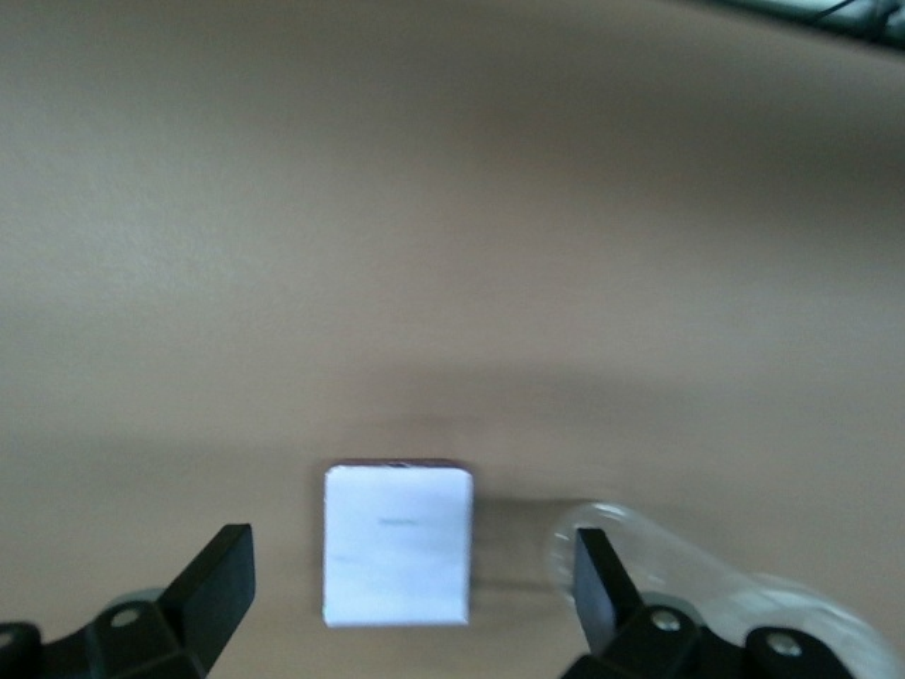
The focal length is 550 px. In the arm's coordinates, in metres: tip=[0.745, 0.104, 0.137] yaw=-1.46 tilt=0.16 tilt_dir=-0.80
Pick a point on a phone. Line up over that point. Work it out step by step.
Phone: pixel (396, 545)
Going straight down, the gripper lands at: (402, 447)
Error right in the picture ≈ -0.005 m
Error up in the picture ≈ -0.050 m
Picture right, in the arm's axes = (cos(yaw), sin(yaw)) = (cos(-1.46), sin(-1.46)) = (0.111, -0.994)
Picture up, in the arm's axes = (-sin(yaw), cos(yaw)) = (0.994, 0.111)
Move = error right * picture right + error up * picture up = -0.005 * (0.111, -0.994) + (-0.050) * (0.994, 0.111) = (-0.050, -0.001) m
Target = tip + move = (0.745, 0.104) + (-0.050, -0.001) = (0.695, 0.103) m
Distance to move = sqrt((-0.050)^2 + (-0.001)^2) = 0.050 m
Already lined up (within 0.02 m)? 0.050 >= 0.02, so no
